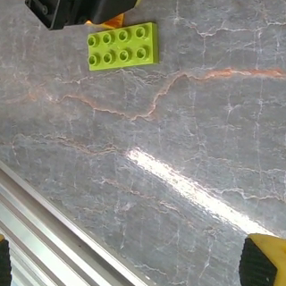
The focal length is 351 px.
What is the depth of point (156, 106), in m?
0.279
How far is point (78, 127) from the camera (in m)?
0.327
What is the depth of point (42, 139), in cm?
35.4
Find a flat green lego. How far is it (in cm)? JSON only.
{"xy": [122, 46], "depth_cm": 28.3}
